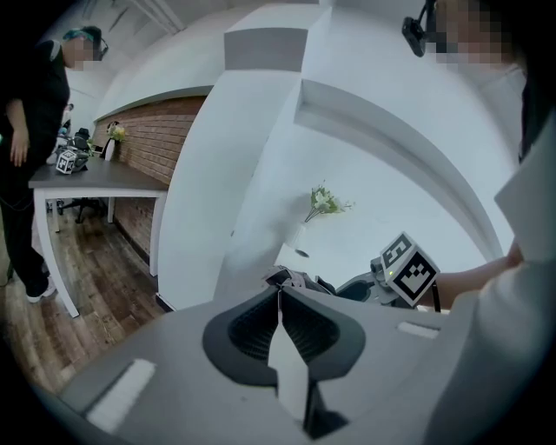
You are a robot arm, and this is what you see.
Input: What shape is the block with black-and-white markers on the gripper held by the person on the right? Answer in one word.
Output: Cube
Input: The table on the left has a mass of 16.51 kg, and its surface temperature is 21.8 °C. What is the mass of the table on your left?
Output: The table on the left has a mass of 16.51 kg.
Input: If you measured from the camera, would the spot at (314, 131) or the spot near (284, 278) be closer?
Output: spot near (284, 278)
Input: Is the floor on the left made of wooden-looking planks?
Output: Yes, it looks like wooden planks.
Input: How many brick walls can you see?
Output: You can see one brick wall.
Input: Checking: how far is the spot near (284, 278) from the spot at (309, 223), in centimeters? Leave out the unit.
Output: 43.7
